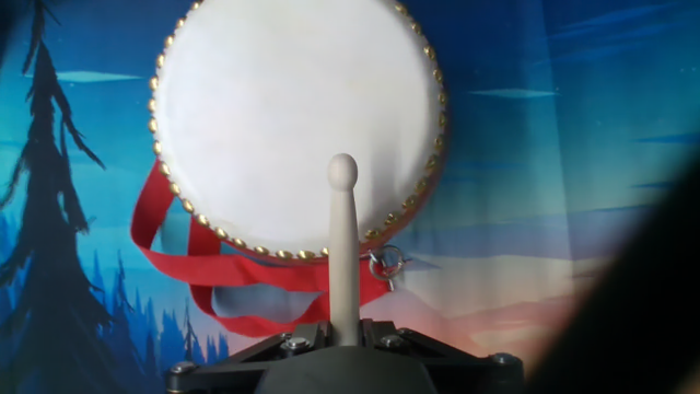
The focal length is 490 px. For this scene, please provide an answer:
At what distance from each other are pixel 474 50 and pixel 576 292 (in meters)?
0.20

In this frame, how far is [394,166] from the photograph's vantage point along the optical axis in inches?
10.55

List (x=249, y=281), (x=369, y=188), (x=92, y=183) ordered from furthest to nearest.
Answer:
1. (x=92, y=183)
2. (x=249, y=281)
3. (x=369, y=188)

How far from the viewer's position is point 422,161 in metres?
0.27

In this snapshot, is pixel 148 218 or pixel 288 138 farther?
pixel 148 218

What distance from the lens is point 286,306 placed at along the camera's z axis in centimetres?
38.1

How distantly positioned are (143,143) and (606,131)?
14.09 inches

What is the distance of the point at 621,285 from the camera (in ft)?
1.23

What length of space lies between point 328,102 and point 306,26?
4.3 cm

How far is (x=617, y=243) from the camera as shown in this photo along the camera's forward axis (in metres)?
0.38

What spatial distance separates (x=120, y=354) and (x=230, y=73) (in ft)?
0.82

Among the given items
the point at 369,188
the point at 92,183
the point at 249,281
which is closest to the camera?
the point at 369,188

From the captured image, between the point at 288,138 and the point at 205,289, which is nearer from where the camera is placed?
the point at 288,138

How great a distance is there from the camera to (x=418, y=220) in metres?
0.38

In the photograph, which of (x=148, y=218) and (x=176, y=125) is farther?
(x=148, y=218)

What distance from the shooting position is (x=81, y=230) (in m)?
0.39

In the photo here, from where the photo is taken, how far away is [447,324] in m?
0.38

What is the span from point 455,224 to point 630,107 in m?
0.16

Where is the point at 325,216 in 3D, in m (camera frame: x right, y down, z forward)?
(-0.015, 0.013, 0.269)

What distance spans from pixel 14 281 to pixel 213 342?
16.7cm

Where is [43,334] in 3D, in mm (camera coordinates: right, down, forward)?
(-245, 112, 392)

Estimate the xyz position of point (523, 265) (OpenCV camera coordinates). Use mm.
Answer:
(130, 56, 377)

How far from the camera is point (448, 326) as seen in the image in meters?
0.38
